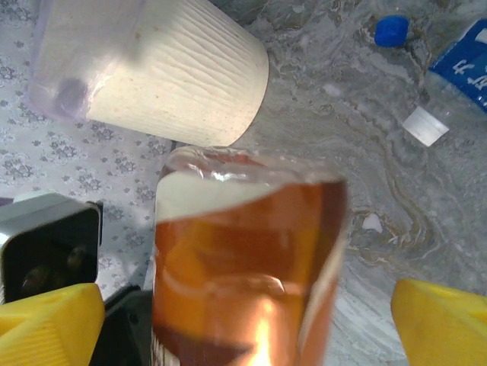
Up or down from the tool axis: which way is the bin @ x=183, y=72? Up.
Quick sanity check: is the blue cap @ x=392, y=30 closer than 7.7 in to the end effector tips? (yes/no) No.
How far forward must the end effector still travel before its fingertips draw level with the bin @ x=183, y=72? 13.7 in.
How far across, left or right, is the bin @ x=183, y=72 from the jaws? 3.2 in left.
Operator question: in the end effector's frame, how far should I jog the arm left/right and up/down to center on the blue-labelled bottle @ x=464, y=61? 6.2 in right and 2.4 in up.
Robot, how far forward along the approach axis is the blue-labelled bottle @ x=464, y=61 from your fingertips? 6.2 in.
